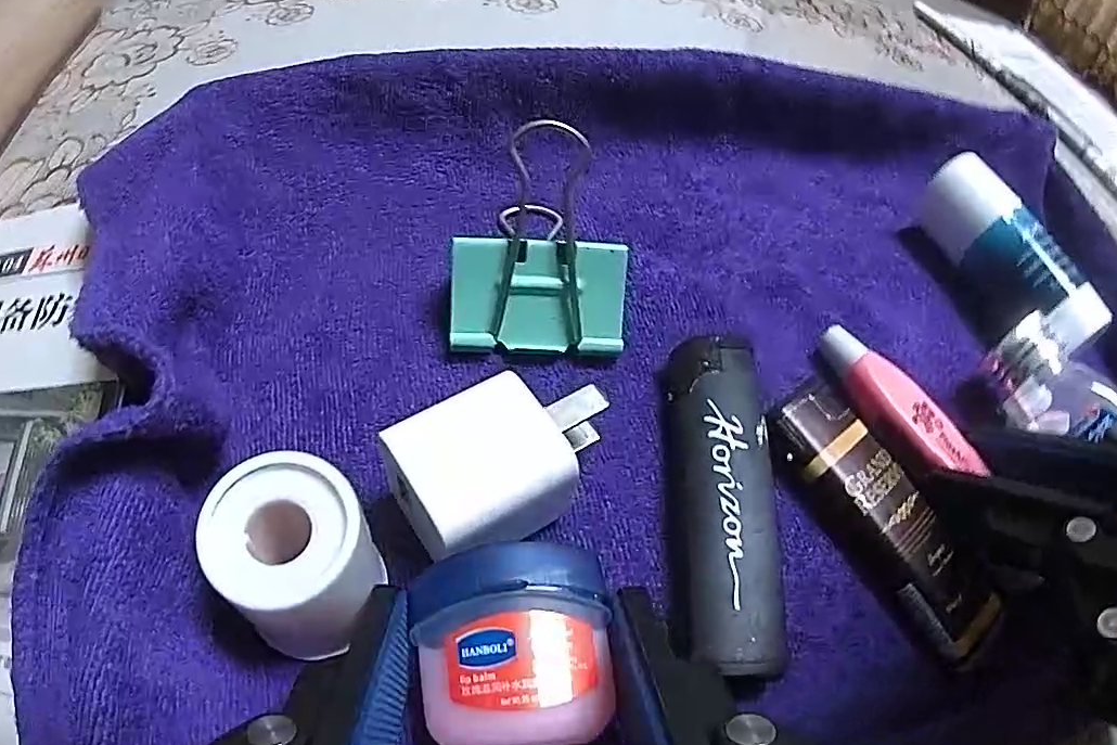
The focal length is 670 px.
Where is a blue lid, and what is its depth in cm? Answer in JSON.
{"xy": [539, 566], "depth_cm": 11.2}
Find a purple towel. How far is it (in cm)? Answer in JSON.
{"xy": [274, 223], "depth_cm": 16.4}
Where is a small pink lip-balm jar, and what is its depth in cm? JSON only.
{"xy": [509, 625], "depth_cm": 10.7}
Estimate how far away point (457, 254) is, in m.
0.148
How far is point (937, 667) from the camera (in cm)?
12.3
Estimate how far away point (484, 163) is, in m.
0.187
